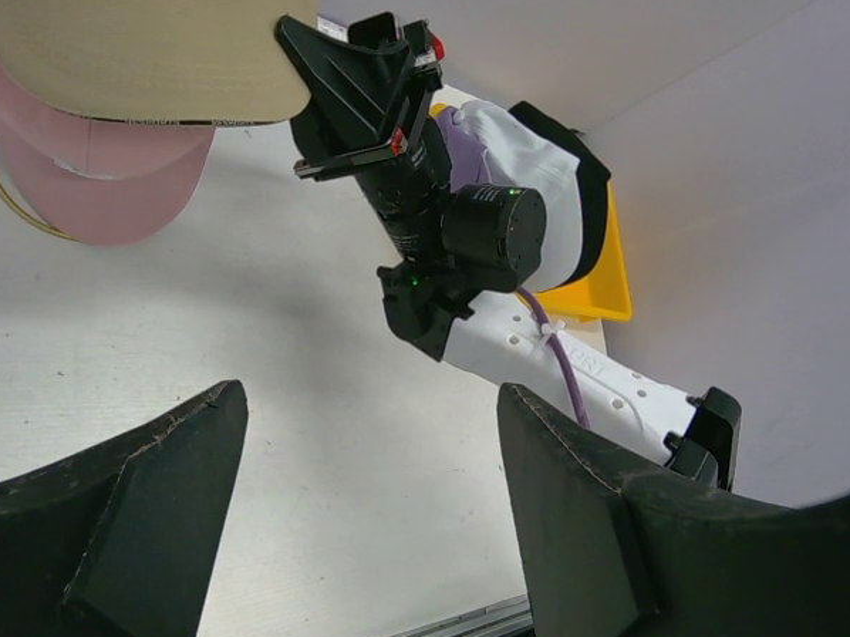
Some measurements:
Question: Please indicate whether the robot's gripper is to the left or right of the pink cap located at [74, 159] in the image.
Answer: right

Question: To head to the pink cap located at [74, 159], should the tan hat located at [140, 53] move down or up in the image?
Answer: down

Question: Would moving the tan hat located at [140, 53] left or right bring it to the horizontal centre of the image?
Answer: right

